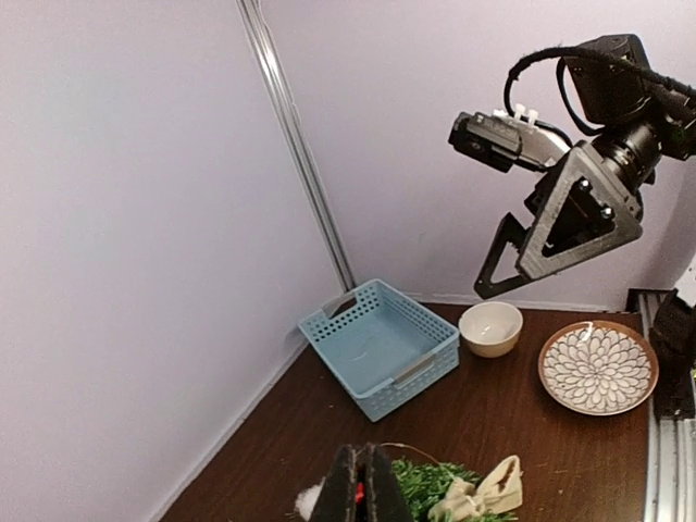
the spot at pixel (339, 39) depth value = 65.3cm.
the spot at pixel (212, 492) depth value = 53.5cm.
the spot at pixel (119, 327) depth value = 50.7cm.
the spot at pixel (204, 219) depth value = 65.0cm.
the spot at pixel (164, 138) depth value = 56.9cm.
